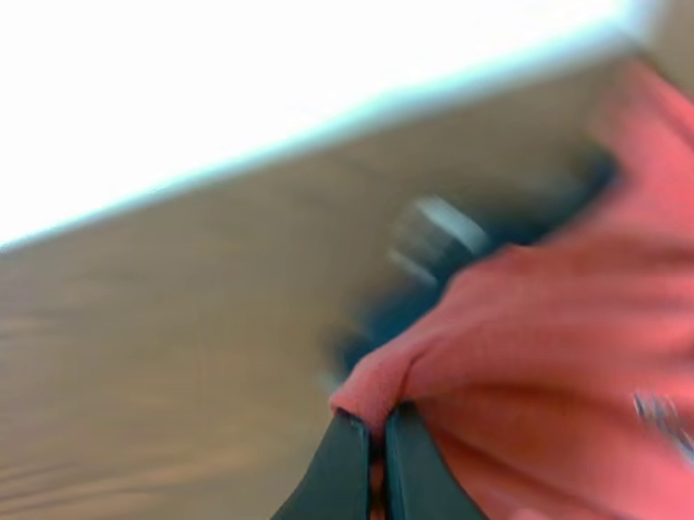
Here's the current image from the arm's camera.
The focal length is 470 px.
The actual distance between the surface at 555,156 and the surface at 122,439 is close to 521 mm.
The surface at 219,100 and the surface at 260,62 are 62 mm apart.
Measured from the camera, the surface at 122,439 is 451 mm away.
